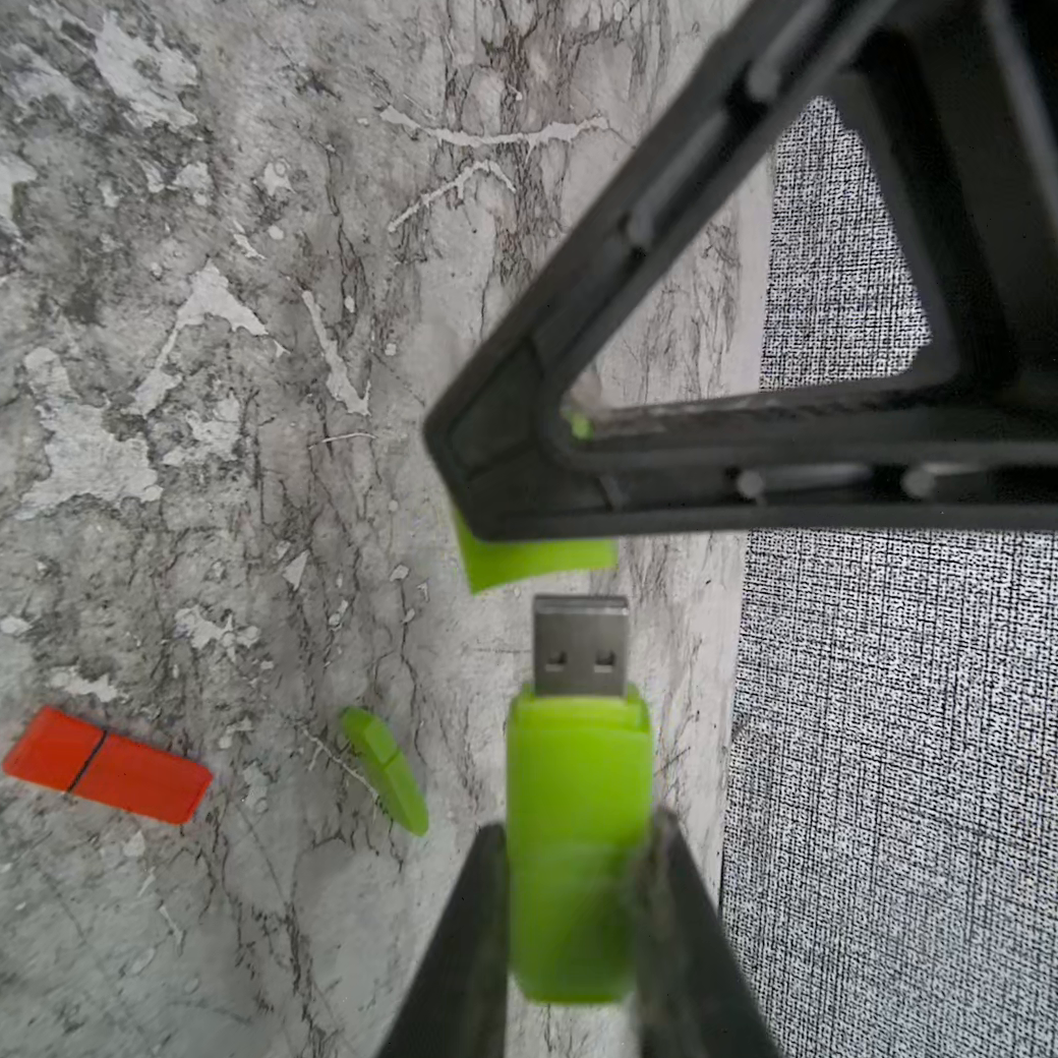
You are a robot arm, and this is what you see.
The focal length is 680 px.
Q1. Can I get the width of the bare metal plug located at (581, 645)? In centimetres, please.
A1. 1.2 centimetres

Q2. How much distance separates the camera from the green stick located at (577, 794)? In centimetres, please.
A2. 8.5 centimetres

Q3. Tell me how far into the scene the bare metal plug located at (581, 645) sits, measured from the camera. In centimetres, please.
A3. 8.8 centimetres

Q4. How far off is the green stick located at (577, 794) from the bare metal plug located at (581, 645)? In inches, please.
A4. 0.7 inches

